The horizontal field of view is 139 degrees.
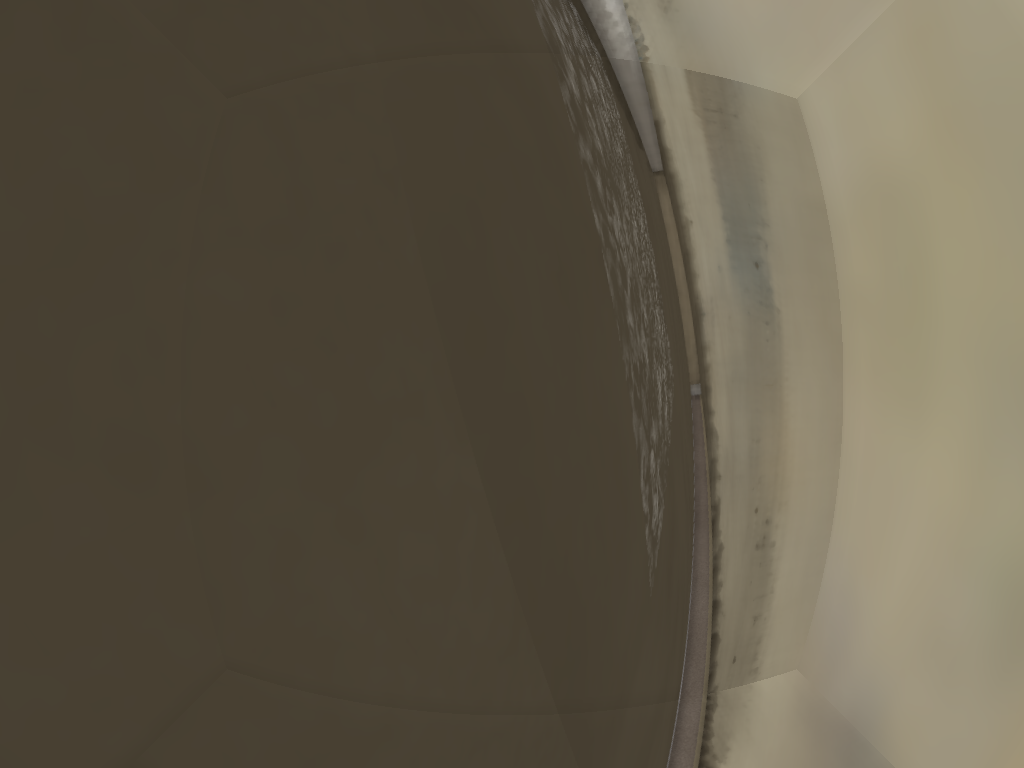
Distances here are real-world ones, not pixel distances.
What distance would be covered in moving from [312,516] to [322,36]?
0.107 metres

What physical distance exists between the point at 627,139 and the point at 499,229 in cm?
111.3

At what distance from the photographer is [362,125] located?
0.084m

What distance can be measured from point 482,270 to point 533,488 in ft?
0.264

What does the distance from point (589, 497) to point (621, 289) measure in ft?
0.825

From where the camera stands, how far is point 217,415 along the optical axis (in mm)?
52

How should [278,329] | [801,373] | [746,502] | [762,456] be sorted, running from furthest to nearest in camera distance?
[746,502]
[762,456]
[801,373]
[278,329]

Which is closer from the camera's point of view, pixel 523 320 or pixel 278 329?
pixel 278 329

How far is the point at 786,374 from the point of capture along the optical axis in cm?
21.7

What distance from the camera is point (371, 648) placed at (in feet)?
0.233

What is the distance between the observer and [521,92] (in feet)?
0.653

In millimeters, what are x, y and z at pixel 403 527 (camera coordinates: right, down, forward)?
(-24, 31, 87)

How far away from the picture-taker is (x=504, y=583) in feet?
0.410

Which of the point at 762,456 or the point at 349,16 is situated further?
the point at 762,456

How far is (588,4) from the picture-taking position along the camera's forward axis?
0.892m

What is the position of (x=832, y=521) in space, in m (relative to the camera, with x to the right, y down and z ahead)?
(0.135, 0.058, 0.135)

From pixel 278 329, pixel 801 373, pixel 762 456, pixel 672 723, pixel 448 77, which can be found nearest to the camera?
pixel 278 329

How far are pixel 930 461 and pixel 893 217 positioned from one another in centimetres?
5.8

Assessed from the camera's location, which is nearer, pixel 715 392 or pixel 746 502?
pixel 746 502

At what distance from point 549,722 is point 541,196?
9.99 inches

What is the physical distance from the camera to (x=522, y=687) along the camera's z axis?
12.7 cm

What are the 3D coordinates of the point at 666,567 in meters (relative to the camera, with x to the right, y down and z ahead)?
(0.254, 0.302, 0.618)

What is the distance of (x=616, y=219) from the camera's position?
45.7 centimetres
